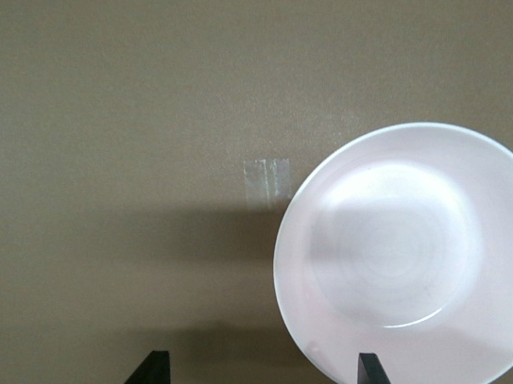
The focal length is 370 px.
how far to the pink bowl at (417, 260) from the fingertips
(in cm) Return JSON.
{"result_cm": 9.3}
